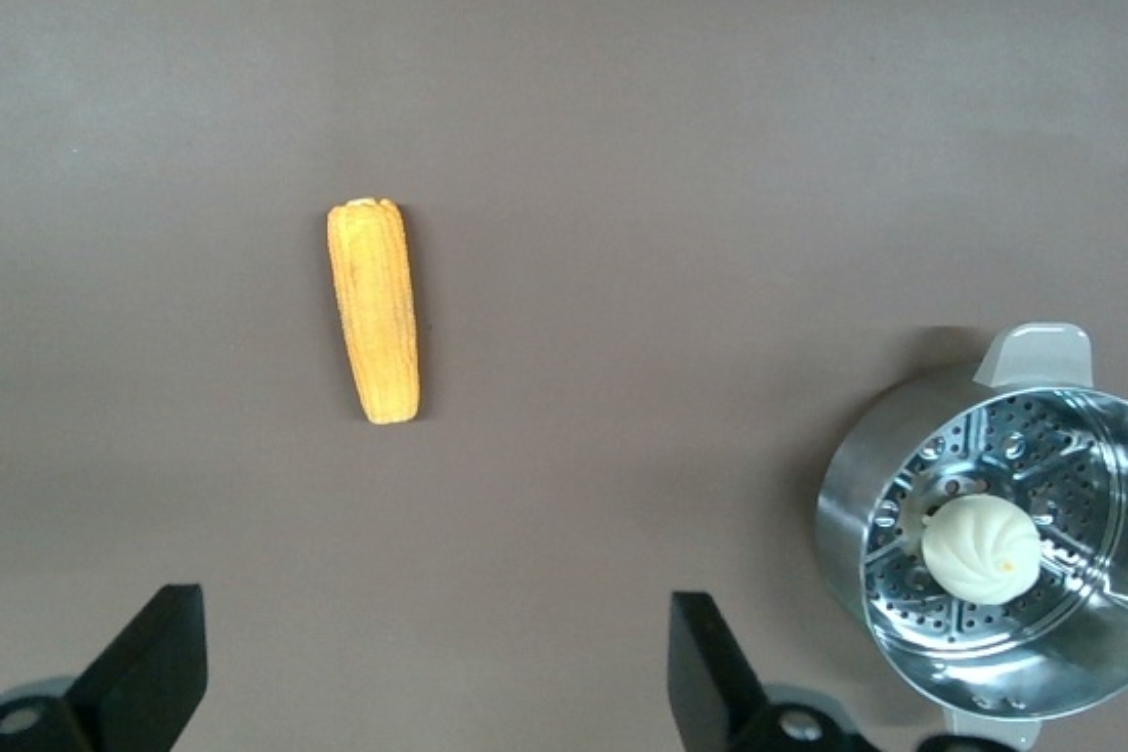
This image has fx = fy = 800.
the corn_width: 49 millimetres
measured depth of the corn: 519 millimetres
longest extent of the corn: 154 millimetres
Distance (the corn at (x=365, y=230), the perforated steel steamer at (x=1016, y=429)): 500 millimetres
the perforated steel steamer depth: 588 millimetres
